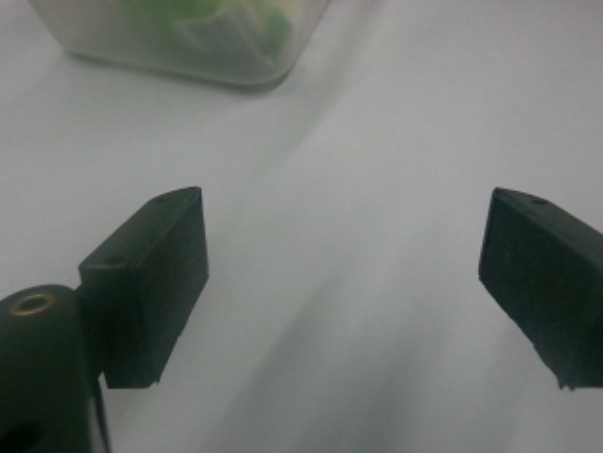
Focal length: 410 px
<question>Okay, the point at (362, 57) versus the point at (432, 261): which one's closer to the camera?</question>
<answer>the point at (432, 261)</answer>
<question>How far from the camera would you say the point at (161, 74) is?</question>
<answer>Somewhere near 21.4 centimeters.</answer>
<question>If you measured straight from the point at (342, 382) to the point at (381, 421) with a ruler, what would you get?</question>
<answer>Roughly 1.6 centimeters in a straight line.</answer>
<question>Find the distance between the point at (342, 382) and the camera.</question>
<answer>The depth is 12.2 centimeters.</answer>
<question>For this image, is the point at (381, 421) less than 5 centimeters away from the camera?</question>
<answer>no</answer>
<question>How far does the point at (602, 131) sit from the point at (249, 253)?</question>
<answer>It's about 16.9 centimeters.</answer>
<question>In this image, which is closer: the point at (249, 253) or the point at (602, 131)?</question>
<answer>It's the point at (249, 253).</answer>
